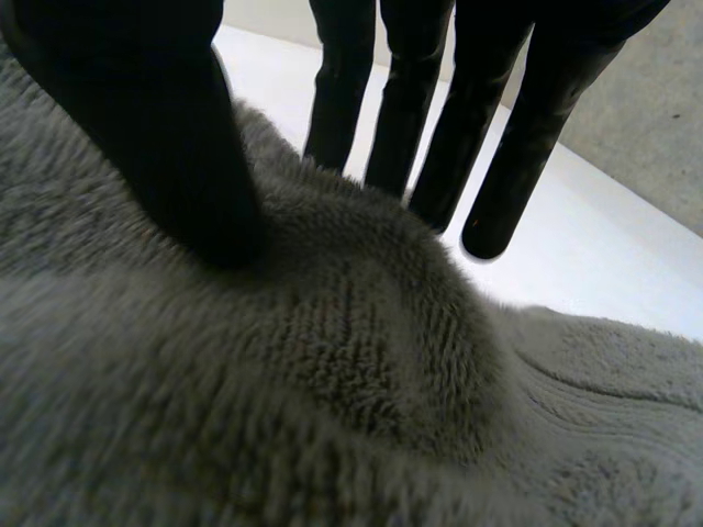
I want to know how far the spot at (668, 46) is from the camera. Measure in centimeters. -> That's 54.5 cm.
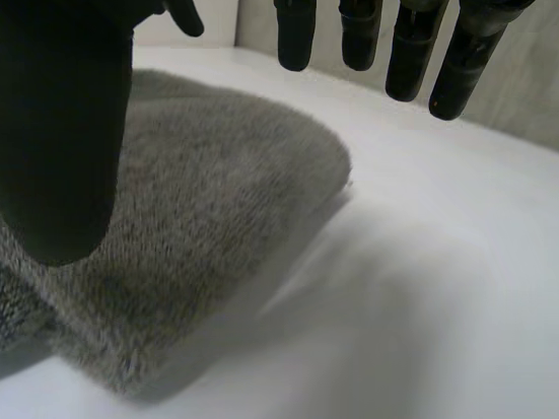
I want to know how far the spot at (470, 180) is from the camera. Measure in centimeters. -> That's 41.1 cm.
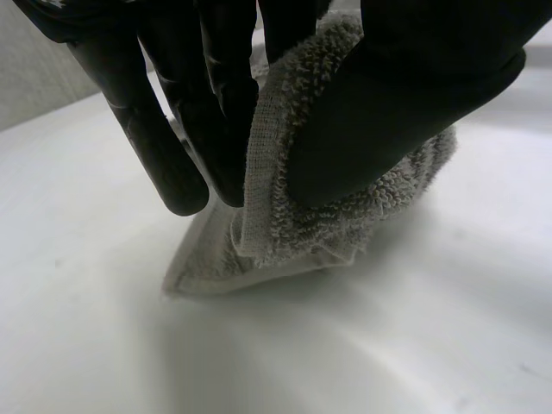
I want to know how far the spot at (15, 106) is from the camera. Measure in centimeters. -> That's 60.6 cm.
